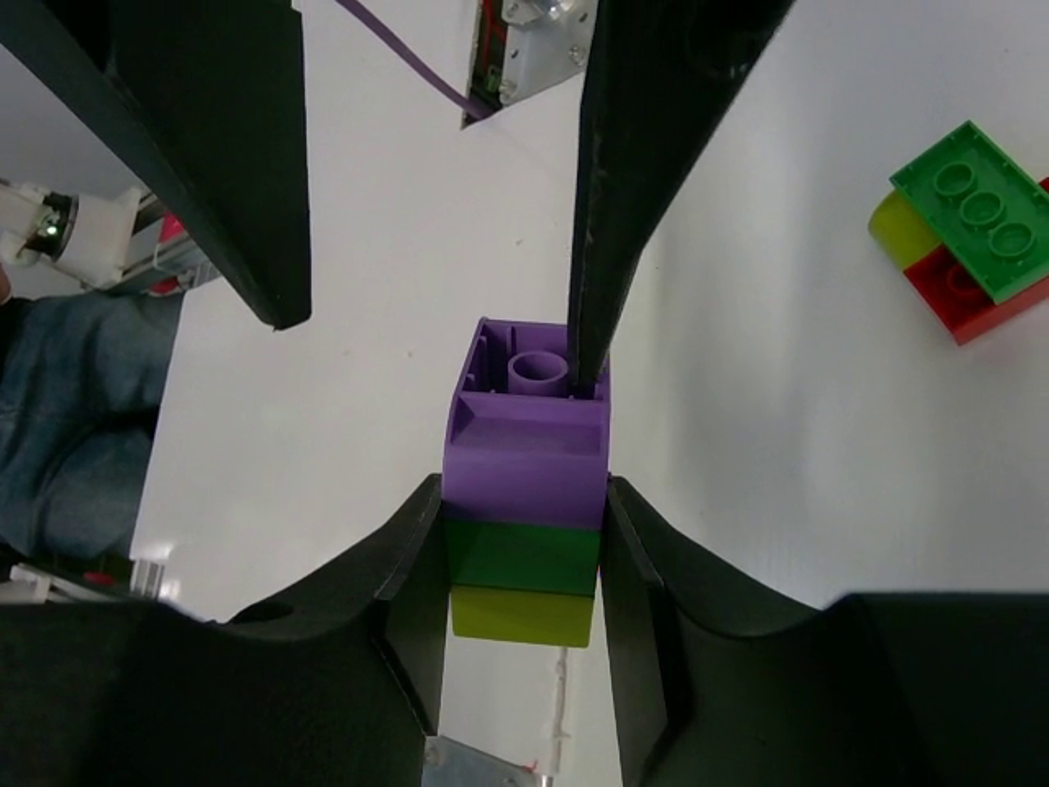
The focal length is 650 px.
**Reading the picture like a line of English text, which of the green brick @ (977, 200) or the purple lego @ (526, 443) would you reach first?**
The purple lego

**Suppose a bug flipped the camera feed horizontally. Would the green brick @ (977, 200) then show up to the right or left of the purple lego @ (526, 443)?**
Left

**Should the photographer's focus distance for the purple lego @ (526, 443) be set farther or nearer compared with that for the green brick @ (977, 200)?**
Nearer

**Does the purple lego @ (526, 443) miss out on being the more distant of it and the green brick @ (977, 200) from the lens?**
Yes

